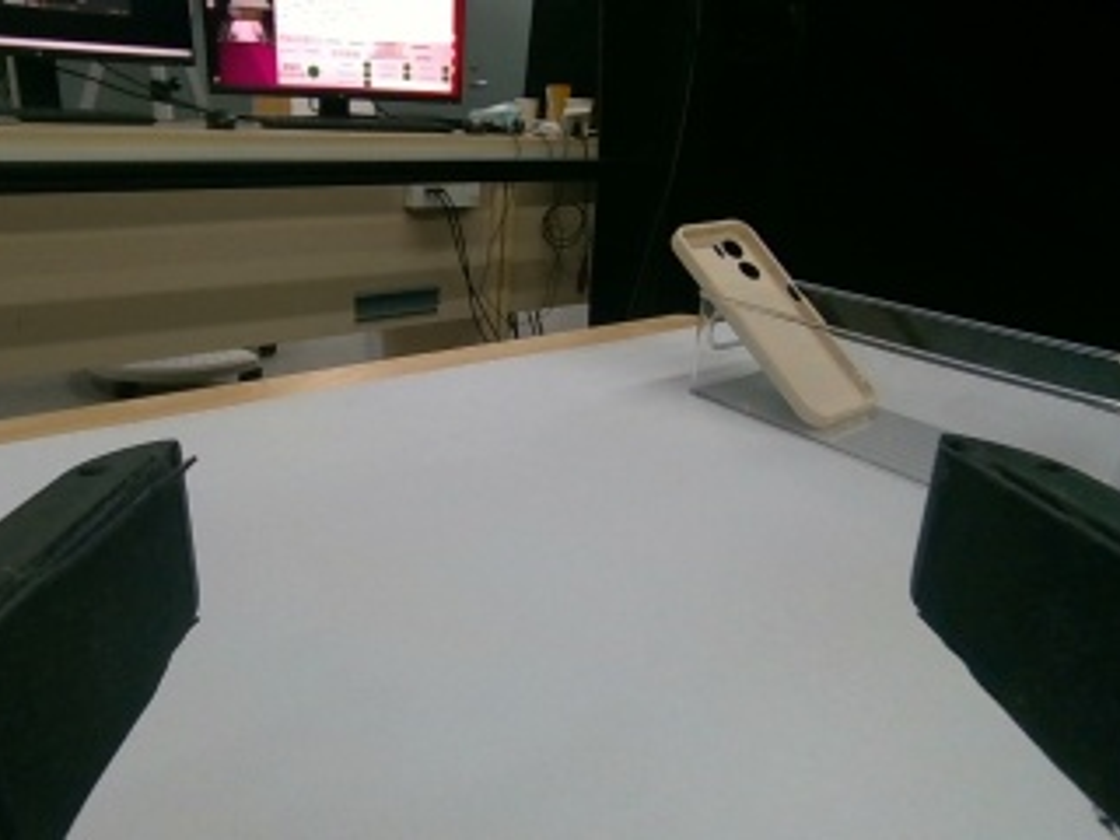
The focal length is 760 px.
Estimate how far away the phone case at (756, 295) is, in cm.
53.3
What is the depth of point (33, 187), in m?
1.00
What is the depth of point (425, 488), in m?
0.39
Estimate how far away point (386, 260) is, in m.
1.66
